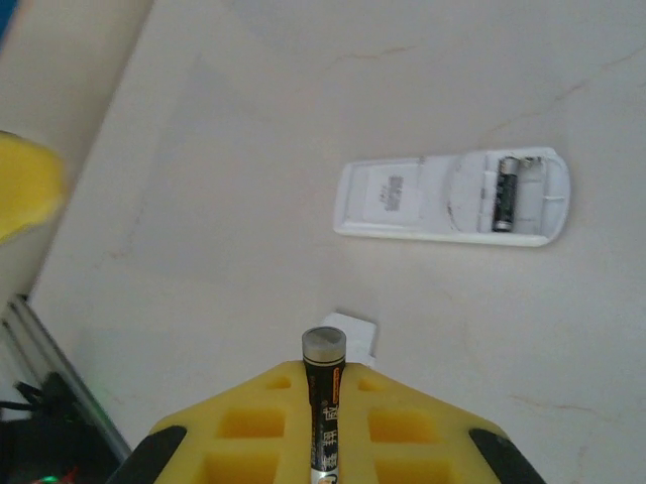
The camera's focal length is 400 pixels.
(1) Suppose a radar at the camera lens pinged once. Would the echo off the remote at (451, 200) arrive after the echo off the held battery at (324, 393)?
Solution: yes
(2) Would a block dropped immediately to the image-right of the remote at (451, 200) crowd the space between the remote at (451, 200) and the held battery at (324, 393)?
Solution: no
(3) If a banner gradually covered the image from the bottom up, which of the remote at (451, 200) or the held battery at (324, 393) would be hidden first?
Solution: the held battery
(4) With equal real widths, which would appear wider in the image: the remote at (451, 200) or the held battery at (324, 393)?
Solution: the held battery
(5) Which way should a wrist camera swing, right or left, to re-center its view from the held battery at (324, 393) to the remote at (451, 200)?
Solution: right
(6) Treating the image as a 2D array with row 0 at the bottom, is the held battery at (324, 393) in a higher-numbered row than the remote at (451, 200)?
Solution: no
